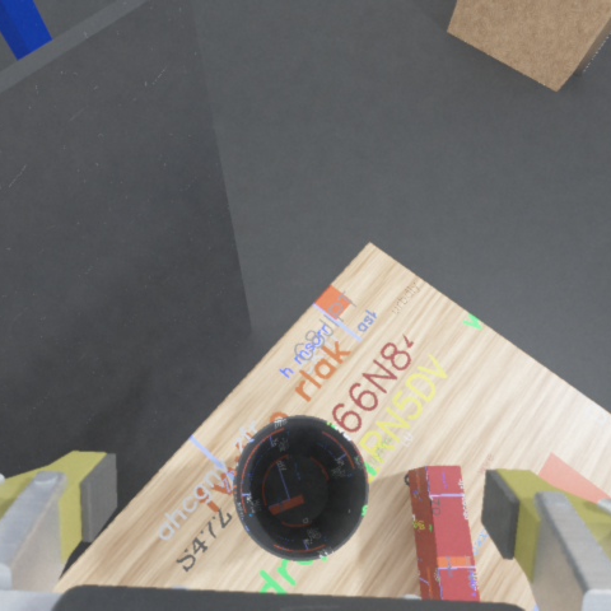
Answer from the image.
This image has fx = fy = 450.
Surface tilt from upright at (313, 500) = 90°
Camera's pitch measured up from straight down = 24°
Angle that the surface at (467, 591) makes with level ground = 0°
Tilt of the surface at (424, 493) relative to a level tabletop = 88°
